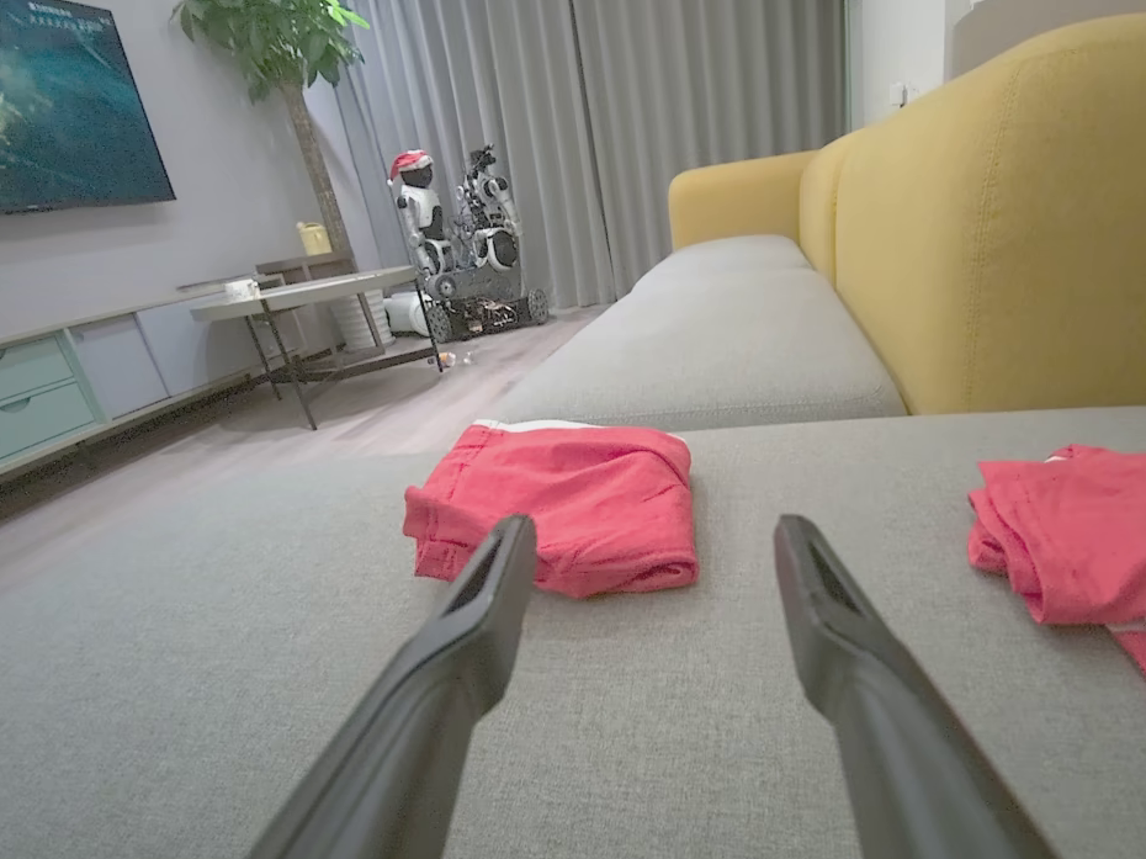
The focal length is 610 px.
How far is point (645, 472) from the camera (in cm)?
36.4
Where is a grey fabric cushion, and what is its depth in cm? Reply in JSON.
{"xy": [89, 743], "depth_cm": 29.9}
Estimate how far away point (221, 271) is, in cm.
276.5
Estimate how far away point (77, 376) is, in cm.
189.8
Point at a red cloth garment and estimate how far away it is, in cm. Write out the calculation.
Position in the image: (593, 478)
Endpoints: (407, 509), (691, 509)
Size in the image = 691 - 407 = 284 px
Real size ~ 15.6 cm
Depth = focal length * real size / size in the image = 610 * 15.6 / 284 = 33.5 cm
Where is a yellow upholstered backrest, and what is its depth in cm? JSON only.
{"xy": [1075, 195], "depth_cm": 53.3}
